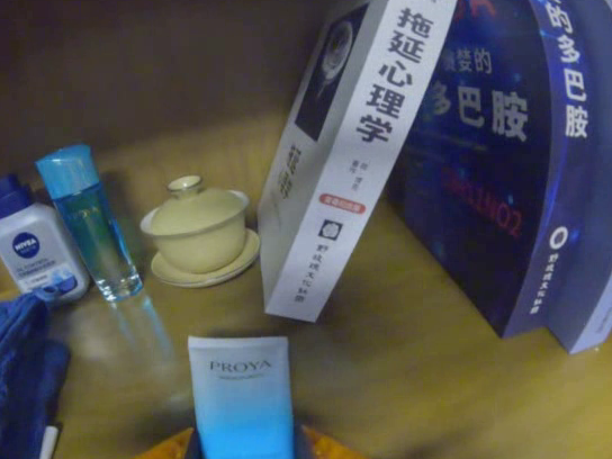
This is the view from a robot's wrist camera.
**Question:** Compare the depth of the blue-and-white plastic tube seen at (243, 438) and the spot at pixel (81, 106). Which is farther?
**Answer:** the spot at pixel (81, 106)

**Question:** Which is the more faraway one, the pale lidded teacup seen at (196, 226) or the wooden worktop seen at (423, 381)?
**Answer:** the pale lidded teacup

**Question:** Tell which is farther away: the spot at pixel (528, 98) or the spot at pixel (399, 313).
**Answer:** the spot at pixel (399, 313)

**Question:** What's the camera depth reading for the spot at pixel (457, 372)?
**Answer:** around 16.5 centimeters

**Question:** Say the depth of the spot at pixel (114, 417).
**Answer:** around 15.0 centimeters

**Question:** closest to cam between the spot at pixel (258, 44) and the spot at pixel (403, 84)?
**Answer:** the spot at pixel (403, 84)

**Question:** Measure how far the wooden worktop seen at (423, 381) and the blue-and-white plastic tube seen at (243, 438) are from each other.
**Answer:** around 9.8 centimeters

